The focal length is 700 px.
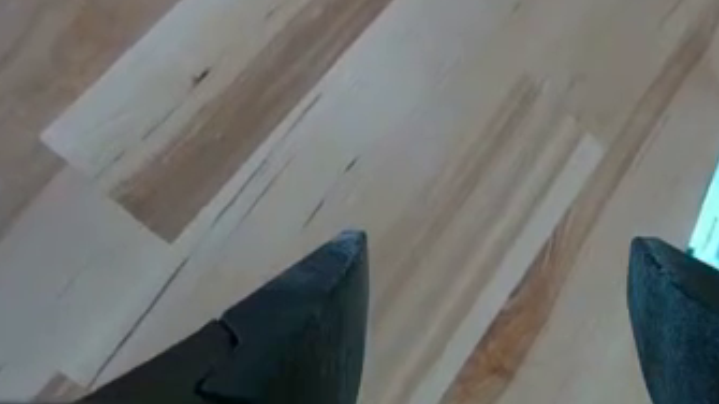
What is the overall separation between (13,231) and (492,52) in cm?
14.7

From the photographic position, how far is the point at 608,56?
23.5 cm

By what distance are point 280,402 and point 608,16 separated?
0.210 m

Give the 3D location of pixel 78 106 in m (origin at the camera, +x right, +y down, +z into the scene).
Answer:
(-0.074, -0.026, 0.194)

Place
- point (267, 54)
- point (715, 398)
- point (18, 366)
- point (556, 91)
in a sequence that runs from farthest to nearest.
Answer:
point (556, 91), point (267, 54), point (18, 366), point (715, 398)

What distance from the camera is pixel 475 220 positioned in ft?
0.711

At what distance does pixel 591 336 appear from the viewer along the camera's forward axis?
221 mm

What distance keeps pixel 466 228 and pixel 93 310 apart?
10.6 cm

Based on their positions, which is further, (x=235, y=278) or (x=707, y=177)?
(x=707, y=177)

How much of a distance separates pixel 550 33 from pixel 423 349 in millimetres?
114

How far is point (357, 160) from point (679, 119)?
121 millimetres

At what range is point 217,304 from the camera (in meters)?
0.197

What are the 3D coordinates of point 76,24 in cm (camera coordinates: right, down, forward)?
(-7.6, -4.8, 19.6)

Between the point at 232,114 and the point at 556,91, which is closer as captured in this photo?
the point at 232,114

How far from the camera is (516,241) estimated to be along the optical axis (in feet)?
0.718

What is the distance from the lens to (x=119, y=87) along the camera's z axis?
19.7cm

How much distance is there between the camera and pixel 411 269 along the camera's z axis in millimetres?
210

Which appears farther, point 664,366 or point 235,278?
point 235,278

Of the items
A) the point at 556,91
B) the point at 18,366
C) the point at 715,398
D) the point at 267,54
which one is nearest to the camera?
the point at 715,398

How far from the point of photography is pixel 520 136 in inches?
8.80

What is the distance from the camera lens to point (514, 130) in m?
0.223

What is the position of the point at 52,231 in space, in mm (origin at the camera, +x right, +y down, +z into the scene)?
(-78, 7, 189)

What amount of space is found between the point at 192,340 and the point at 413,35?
0.534ft
